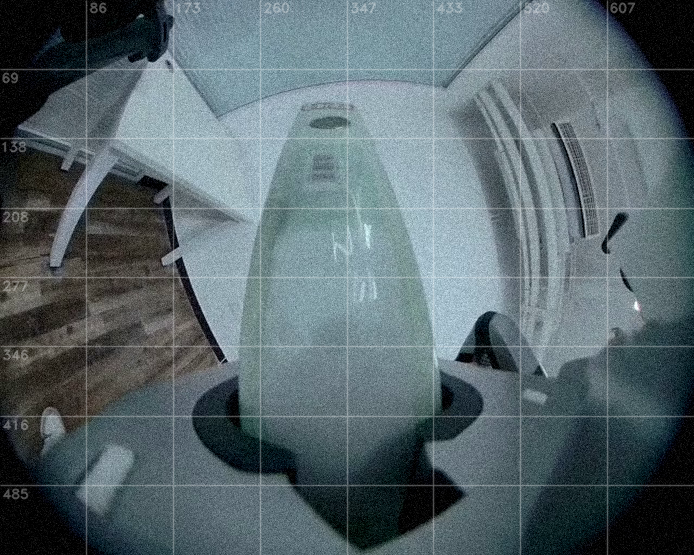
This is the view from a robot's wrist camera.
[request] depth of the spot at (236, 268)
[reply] The spot at (236, 268) lies at roughly 0.913 metres from the camera.
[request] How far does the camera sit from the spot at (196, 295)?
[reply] The spot at (196, 295) lies at roughly 0.889 metres from the camera.
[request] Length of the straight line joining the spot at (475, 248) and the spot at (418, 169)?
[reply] Straight-line distance, the spot at (475, 248) to the spot at (418, 169): 0.795 metres.
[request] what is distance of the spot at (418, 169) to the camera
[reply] Looking through the camera, the spot at (418, 169) is about 1.006 metres away.
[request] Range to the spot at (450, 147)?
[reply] The range from the camera to the spot at (450, 147) is 1.029 metres.
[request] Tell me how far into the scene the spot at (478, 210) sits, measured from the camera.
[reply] Measured from the camera, the spot at (478, 210) is 1.122 metres away.
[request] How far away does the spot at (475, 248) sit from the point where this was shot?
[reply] From the viewpoint of this photo, the spot at (475, 248) is 1.148 metres away.
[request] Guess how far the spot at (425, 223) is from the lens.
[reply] Judging by eye, the spot at (425, 223) is 1.052 metres from the camera.
